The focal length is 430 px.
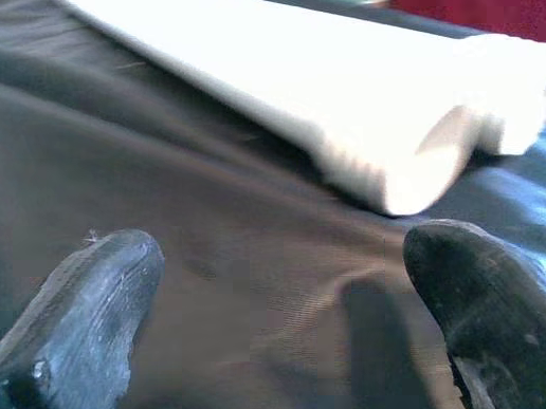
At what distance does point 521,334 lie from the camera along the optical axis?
0.219 ft

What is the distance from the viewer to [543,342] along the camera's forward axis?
6.3 cm

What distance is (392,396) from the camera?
10.2 cm

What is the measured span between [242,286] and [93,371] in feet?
0.21

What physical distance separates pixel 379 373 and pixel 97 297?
0.238ft

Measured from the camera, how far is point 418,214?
15.1cm

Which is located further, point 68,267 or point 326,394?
point 326,394

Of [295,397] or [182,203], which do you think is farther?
[182,203]

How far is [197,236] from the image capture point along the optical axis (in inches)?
5.50

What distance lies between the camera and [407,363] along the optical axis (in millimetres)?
109

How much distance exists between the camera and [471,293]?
0.08m

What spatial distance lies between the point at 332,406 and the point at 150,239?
2.27 inches

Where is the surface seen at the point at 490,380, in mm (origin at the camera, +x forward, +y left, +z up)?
(73, -36, -30)

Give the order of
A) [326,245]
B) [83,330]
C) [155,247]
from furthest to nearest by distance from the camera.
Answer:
[326,245], [155,247], [83,330]

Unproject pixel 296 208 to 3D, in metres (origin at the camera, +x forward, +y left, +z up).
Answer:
(0.144, -0.008, -0.001)

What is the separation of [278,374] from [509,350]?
2.18 inches

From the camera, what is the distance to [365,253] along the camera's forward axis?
13.4 centimetres

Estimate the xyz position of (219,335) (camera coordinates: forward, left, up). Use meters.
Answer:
(0.114, 0.014, -0.035)

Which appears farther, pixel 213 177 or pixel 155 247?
pixel 213 177

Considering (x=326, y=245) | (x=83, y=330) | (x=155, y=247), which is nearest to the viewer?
(x=83, y=330)

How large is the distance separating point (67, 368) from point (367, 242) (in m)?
0.10

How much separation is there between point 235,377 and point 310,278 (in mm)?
37

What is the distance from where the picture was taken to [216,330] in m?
0.12
